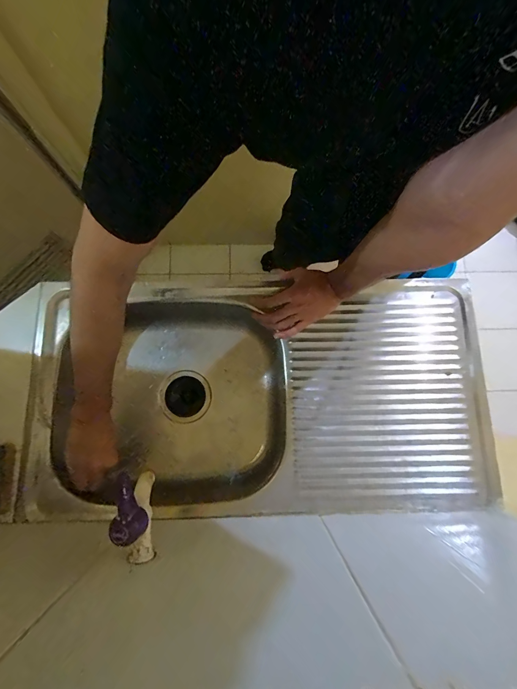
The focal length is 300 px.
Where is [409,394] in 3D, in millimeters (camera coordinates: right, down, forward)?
(267, 88, 526)

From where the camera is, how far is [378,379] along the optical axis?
541 millimetres

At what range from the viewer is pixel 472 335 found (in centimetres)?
54.6

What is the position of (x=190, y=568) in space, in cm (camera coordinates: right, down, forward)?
(-9.7, 31.9, 42.3)

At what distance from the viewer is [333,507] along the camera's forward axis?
0.49m

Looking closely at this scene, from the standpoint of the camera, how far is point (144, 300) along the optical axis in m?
0.54

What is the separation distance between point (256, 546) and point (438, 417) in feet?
1.19

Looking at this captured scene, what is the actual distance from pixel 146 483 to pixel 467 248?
1.427 feet

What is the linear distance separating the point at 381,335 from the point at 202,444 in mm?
412

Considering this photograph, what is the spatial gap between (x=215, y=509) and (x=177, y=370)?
10.93 inches

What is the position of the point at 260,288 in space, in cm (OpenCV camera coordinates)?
(0.4, -10.2, 54.0)

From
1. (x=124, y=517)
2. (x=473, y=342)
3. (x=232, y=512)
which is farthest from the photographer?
(x=473, y=342)

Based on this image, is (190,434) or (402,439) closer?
(402,439)

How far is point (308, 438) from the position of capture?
1.674 ft

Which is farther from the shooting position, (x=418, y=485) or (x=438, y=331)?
(x=438, y=331)

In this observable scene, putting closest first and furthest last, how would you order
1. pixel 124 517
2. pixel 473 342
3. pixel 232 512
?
pixel 124 517 < pixel 232 512 < pixel 473 342

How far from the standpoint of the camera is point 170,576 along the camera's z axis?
41.7cm

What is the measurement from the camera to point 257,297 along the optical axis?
53.9 centimetres

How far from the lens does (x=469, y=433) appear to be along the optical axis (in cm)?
50.7

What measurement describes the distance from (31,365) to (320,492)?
537mm

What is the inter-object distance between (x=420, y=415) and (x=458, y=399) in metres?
0.07

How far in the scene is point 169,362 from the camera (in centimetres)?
63.1

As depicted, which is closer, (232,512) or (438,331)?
(232,512)
